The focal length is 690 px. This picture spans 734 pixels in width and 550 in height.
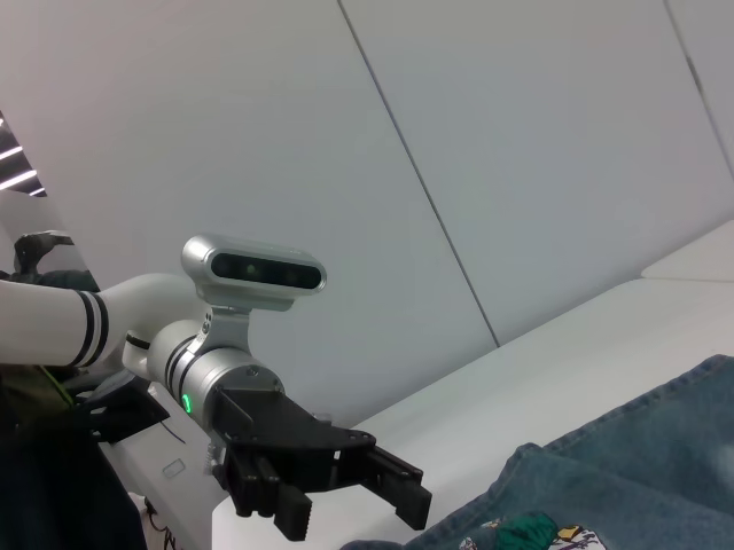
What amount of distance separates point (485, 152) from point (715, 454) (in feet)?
1.617

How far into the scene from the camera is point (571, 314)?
848 millimetres

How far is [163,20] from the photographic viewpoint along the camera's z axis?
2.531 ft

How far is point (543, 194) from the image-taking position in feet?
2.835

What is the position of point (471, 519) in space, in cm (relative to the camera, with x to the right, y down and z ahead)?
(6.9, 17.2, 49.4)

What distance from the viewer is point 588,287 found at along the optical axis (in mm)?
884

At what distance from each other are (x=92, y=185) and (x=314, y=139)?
251 millimetres

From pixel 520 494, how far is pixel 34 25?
679mm

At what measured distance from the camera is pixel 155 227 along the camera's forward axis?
784 millimetres

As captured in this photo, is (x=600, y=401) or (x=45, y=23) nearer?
(x=600, y=401)

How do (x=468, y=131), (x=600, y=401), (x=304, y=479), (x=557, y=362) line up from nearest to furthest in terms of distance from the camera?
(x=304, y=479) → (x=600, y=401) → (x=557, y=362) → (x=468, y=131)

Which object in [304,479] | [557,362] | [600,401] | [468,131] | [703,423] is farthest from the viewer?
[468,131]

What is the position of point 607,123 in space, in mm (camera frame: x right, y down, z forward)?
(291, -192, 873)

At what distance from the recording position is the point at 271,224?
80.6 centimetres

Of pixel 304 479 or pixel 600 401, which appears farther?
pixel 600 401

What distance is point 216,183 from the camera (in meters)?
0.792

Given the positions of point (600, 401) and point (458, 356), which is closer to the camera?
point (600, 401)

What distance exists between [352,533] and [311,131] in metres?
0.450

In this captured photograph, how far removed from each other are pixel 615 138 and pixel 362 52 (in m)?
0.333

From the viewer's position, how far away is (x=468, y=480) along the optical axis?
562 mm

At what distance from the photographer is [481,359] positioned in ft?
2.761

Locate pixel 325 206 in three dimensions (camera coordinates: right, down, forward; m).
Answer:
(-0.057, -0.082, 0.816)

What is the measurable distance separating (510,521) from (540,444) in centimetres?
12.9
